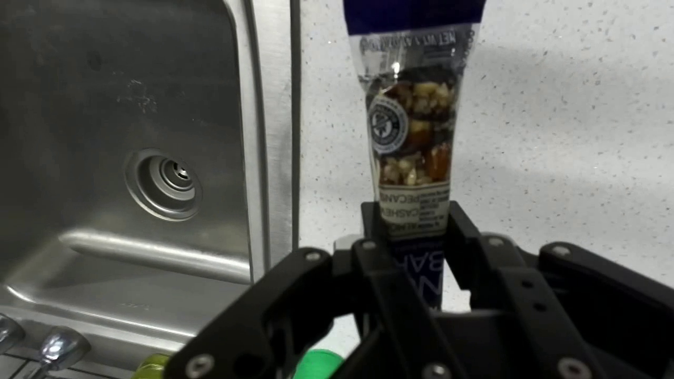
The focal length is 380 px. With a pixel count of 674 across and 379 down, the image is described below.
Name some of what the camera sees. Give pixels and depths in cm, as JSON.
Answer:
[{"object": "counter", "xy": [337, 131], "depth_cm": 30.8}, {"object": "nut bar", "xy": [413, 137], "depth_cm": 13.1}, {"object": "sink", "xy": [277, 174], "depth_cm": 33.5}]

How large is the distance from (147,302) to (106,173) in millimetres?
190

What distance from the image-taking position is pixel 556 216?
31.3 centimetres

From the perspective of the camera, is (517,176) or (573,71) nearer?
(573,71)

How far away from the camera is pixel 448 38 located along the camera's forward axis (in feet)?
0.386

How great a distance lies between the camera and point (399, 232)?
148mm

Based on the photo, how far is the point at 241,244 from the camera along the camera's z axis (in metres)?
0.552

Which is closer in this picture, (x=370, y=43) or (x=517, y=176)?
(x=370, y=43)

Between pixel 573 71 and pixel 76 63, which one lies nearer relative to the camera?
pixel 573 71

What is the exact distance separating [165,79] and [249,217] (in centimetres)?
21.1

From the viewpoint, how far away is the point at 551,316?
0.084m

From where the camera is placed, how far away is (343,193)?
13.26 inches

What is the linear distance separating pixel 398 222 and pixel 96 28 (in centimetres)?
45.7

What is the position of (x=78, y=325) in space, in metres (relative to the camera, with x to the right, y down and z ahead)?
(-0.351, 0.188, 0.516)

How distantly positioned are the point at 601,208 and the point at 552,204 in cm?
3.6

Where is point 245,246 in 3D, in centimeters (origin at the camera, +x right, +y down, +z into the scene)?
(-13.7, 8.7, 55.1)

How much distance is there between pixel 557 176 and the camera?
29.6 cm

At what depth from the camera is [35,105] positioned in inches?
19.56
